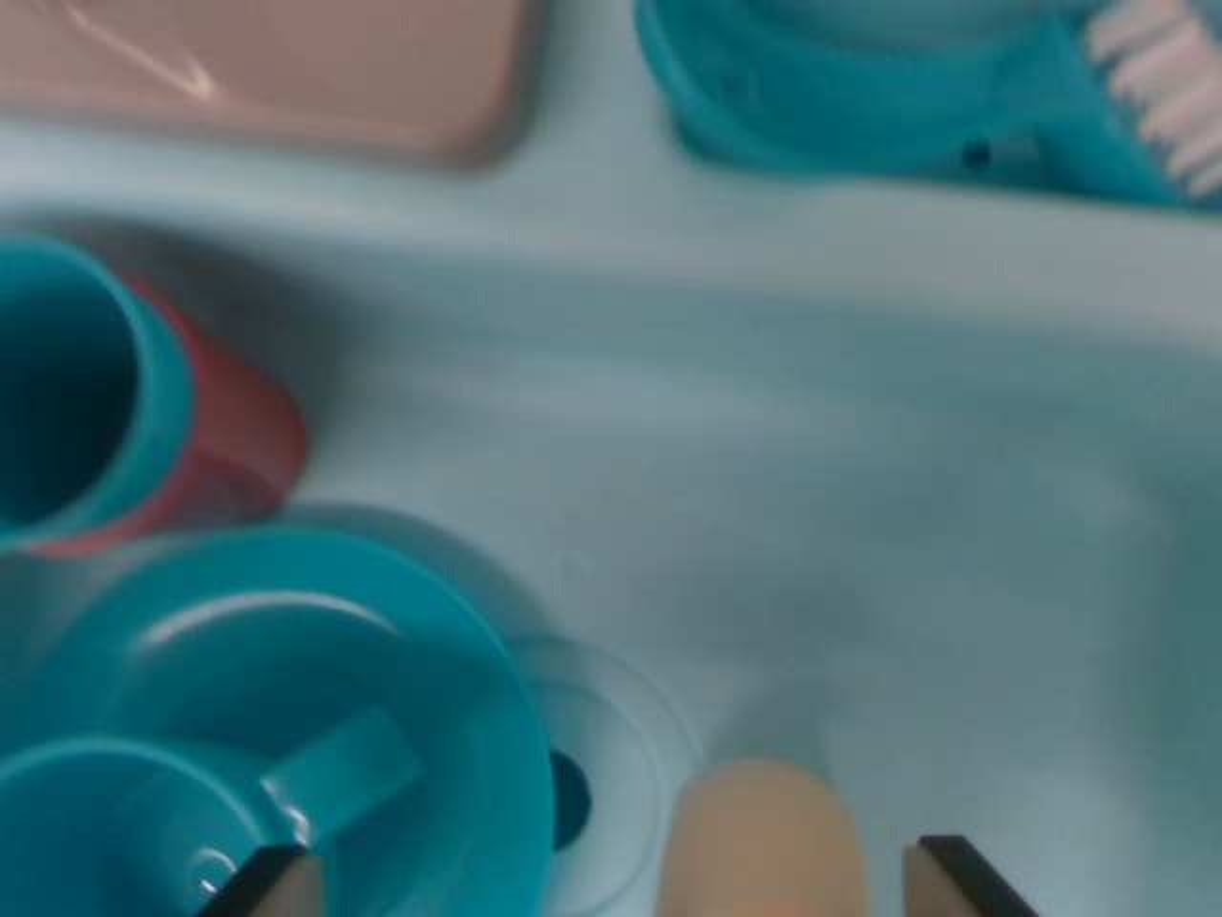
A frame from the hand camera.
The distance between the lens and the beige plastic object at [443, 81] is 5.7 inches.
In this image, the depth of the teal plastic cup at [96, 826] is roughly 7.9 inches.
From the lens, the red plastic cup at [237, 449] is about 7.3 inches away.
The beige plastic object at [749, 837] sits 6.4 inches from the camera.
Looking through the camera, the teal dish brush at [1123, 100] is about 6.3 inches away.
